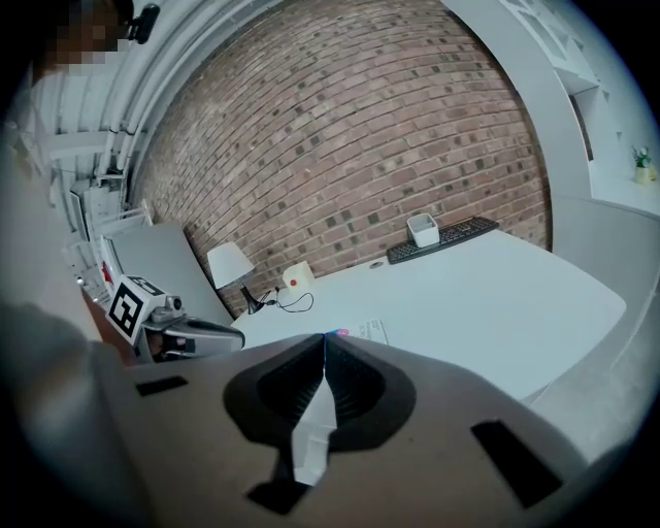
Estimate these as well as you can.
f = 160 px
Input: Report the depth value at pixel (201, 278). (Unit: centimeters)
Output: approximately 92.4 centimeters
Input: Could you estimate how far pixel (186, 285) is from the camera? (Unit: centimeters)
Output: approximately 80.6 centimeters
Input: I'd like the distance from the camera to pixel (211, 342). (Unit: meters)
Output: approximately 0.154 meters
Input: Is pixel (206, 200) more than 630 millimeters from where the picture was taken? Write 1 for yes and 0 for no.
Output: 1
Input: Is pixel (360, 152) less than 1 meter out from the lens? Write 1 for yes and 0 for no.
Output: 1
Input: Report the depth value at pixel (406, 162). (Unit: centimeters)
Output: approximately 53.3 centimeters
